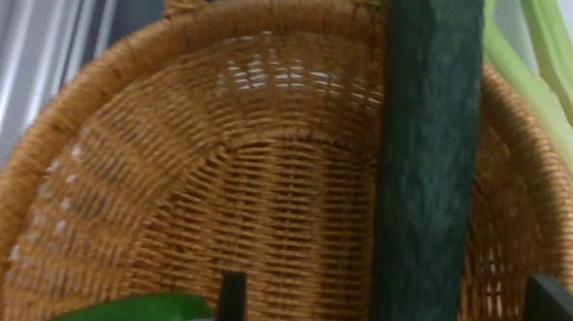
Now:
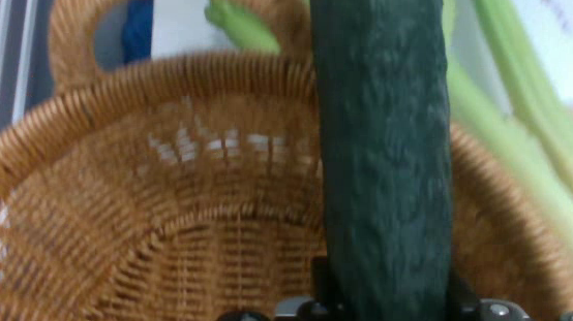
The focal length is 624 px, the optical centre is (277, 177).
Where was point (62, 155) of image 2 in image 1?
[160, 68]
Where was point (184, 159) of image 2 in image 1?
[255, 86]
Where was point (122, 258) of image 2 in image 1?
[193, 163]
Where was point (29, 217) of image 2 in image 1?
[125, 117]
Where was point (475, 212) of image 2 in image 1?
[496, 139]
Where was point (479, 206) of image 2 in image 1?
[500, 135]
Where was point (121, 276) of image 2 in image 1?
[191, 177]
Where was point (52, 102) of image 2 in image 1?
[159, 22]
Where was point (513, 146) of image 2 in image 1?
[535, 97]
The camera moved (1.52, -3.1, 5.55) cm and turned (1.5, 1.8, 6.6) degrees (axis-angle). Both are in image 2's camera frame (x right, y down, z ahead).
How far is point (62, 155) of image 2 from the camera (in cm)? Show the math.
Match in image 1: (160, 68)
Lens distortion: small
With the camera's turn undone = (160, 68) rotated by (-1.5, -1.8, -6.6) degrees = (129, 99)
Shift in x = 129 - 62 = 67 px
Pixels from centre = 129 - 277 = -148 px
Depth = (focal length * move right - pixels from centre * move ahead) / shift = (624 * 1.52 - (-148) * 5.55) / 67 = (948.48 - (-821.4)) / 67 = 1769.88 / 67 = 26.4 cm
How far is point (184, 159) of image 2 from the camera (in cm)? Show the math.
Match in image 1: (255, 86)
Lens distortion: small
With the camera's turn undone = (255, 86) rotated by (-1.5, -1.8, -6.6) degrees = (226, 107)
Shift in y = 107 - 159 = -52 px
Pixels from centre = 107 - 177 = -70 px
Depth = (focal length * move down - pixels from centre * move ahead) / shift = (624 * (-3.1) - (-70) * 5.55) / (-52) = (-1934.4 - (-388.5)) / (-52) = -1545.9 / (-52) = 29.7 cm
